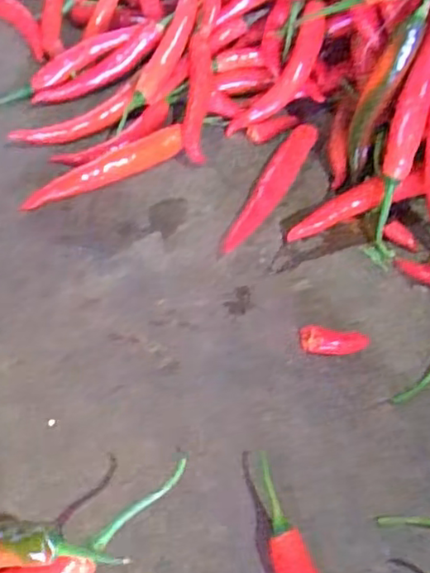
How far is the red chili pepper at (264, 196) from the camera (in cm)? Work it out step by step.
Edge pixels: (310, 124), (229, 253)
True span ≈ 11.6 cm
Span in pixels = √((310 - 229)² + (253 - 124)²) = 152 px
Focal length ≈ 660 px
Distance = focal length · true span / span in pixels = 660 · 11.6 / 152 = 50.4 cm
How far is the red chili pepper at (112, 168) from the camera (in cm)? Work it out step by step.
Edge pixels: (21, 206), (182, 139)
True span ≈ 13.9 cm
Span in pixels = √((182 - 21)² + (206 - 139)²) = 174 px
Distance = focal length · true span / span in pixels = 660 · 13.9 / 174 = 52.7 cm
